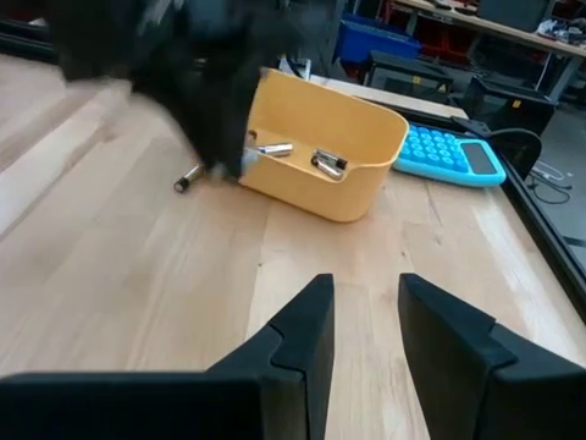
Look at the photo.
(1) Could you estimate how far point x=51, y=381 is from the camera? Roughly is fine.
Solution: about 36 millimeters
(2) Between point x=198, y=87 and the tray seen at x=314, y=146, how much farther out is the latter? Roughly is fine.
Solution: about 245 millimeters
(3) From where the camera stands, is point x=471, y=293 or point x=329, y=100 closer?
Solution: point x=471, y=293
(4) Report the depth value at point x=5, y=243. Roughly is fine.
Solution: about 308 millimeters
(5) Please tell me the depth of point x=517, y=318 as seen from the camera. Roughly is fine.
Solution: about 330 millimeters
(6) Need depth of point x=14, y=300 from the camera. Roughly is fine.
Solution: about 272 millimeters
